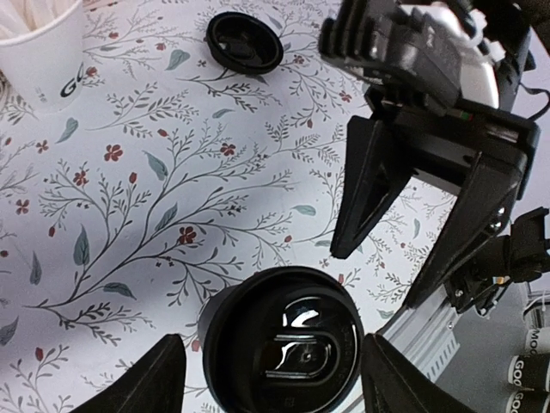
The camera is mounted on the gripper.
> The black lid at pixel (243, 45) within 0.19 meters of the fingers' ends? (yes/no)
no
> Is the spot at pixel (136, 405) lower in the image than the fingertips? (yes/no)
yes
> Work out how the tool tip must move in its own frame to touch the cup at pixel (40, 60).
left 0.158 meters; up 0.114 meters; forward 0.105 meters
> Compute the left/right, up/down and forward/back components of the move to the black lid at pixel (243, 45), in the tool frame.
left 0.034 meters; up 0.119 meters; forward 0.282 meters
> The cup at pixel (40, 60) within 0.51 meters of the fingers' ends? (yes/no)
yes
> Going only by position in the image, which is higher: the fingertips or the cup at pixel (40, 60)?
the cup at pixel (40, 60)
